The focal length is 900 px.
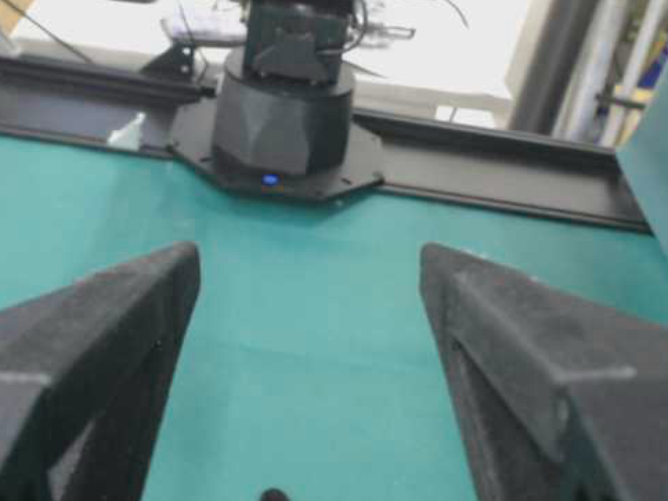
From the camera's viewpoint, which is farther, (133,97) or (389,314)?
(133,97)

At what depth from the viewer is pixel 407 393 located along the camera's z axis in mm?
609

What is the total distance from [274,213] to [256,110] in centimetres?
9.2

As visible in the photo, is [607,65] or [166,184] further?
[607,65]

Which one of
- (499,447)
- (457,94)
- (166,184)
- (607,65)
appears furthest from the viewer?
(607,65)

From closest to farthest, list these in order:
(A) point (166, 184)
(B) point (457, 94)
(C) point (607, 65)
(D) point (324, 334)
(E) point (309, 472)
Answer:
(E) point (309, 472), (D) point (324, 334), (A) point (166, 184), (B) point (457, 94), (C) point (607, 65)

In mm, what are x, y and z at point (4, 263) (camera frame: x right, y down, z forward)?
(-237, 9, 643)

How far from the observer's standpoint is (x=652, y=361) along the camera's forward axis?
94 millimetres

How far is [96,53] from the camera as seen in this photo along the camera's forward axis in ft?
3.696

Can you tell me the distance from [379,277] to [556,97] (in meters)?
2.425

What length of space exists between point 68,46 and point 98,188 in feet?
1.277

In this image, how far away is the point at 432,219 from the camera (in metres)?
0.832

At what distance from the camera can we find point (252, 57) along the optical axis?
0.783 metres

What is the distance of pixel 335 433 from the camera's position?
562 mm

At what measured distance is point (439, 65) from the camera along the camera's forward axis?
4.366 ft

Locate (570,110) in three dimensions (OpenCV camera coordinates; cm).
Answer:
(80.1, -47.6, 304.4)

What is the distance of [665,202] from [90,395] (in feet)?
2.838

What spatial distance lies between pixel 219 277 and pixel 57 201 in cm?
15.8

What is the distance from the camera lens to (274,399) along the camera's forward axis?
0.577 meters

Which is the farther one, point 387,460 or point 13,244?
point 13,244

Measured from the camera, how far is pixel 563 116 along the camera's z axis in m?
3.076

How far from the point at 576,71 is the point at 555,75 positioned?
0.398 feet

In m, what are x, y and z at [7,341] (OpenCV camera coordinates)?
(-0.036, 0.010, 0.098)
